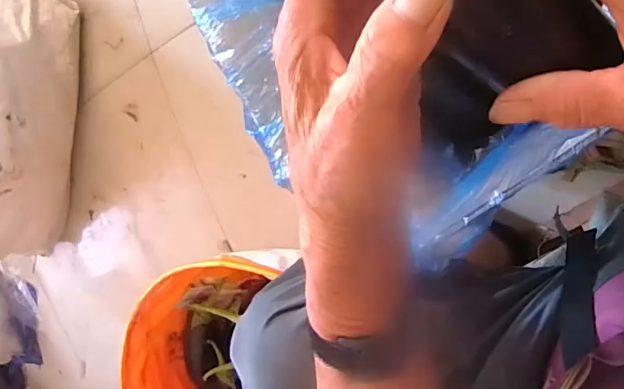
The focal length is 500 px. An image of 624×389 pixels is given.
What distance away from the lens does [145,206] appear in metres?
1.021

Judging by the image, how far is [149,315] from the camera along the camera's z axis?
775 millimetres

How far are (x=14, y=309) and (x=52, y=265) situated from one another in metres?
0.384

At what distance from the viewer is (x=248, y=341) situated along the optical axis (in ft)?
1.227

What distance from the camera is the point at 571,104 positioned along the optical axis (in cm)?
16.4

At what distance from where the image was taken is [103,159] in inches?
40.59

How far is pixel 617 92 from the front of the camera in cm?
15.6

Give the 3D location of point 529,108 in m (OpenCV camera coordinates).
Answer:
(0.082, -0.032, 0.172)

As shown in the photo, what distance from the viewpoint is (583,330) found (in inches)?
13.43

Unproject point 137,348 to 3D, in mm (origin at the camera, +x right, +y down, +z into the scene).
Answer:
(-309, 272, 799)

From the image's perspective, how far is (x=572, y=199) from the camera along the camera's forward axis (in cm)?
62.3

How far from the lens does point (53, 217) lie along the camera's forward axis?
3.474 ft

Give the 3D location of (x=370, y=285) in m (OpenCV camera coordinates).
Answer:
(0.028, 0.045, 0.237)
